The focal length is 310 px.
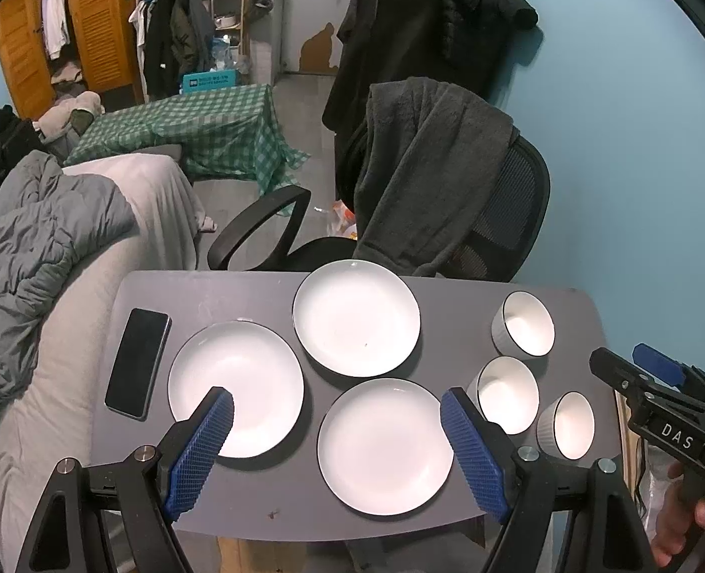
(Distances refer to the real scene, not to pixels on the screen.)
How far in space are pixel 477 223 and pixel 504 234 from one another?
0.06 meters

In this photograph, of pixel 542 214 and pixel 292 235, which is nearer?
pixel 542 214

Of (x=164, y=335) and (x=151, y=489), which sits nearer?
(x=151, y=489)

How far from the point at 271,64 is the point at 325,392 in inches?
94.56

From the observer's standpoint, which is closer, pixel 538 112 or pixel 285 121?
pixel 538 112

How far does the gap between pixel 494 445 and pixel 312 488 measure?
0.33 metres

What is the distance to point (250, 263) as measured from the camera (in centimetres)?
122.7

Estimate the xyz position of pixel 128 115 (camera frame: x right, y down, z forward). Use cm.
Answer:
(-120.6, -97.9, 117.6)

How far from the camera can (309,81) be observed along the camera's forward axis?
219.4 cm

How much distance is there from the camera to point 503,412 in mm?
367

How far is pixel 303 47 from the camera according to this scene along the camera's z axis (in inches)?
80.97

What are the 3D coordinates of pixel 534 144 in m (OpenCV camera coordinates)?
(0.504, -0.399, 0.679)

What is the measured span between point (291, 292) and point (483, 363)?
312 mm

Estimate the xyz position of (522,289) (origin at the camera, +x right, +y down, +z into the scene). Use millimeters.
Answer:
(324, 0, 527)

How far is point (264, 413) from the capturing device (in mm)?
346

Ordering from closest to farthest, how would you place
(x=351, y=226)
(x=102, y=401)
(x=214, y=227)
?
(x=102, y=401), (x=351, y=226), (x=214, y=227)

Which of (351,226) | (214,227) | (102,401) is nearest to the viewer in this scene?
(102,401)

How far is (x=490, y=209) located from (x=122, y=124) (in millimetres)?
1747

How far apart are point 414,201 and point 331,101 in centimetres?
71.3

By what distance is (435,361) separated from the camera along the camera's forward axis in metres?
0.43

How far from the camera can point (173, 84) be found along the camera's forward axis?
1.37 m

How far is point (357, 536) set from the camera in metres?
0.29

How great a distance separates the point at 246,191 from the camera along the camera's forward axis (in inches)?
55.95
